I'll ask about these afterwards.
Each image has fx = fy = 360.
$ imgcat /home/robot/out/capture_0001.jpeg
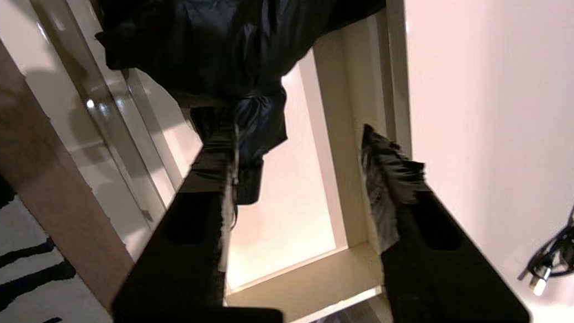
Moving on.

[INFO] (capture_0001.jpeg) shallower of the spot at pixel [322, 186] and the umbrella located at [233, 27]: the umbrella located at [233, 27]
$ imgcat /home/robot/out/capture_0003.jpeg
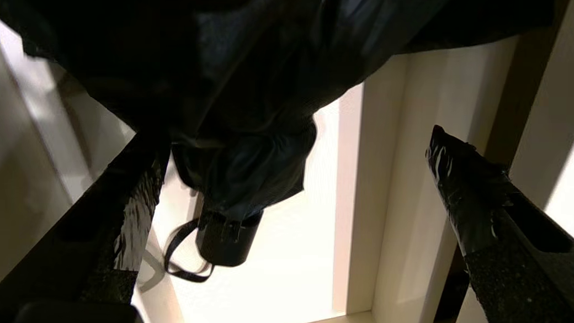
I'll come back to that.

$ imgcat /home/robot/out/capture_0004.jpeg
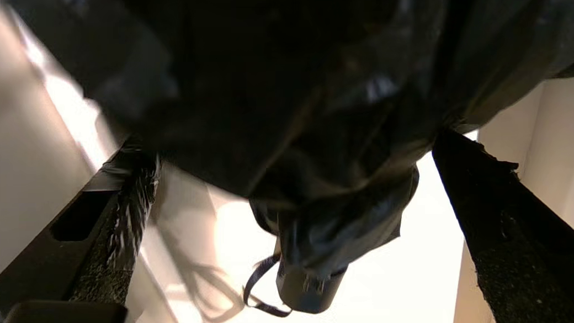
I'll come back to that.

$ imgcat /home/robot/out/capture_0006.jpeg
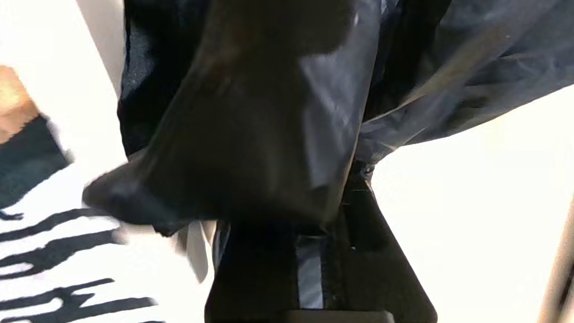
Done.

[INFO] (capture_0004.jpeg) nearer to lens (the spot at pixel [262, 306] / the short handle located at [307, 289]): the short handle located at [307, 289]
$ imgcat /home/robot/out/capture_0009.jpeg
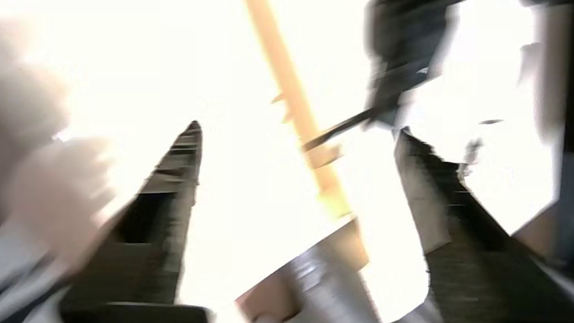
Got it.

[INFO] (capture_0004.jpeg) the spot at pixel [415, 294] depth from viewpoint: 26.9cm
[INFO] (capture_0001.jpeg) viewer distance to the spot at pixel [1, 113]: 50.9cm
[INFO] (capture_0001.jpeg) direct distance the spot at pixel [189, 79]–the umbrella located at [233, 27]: 4.1cm
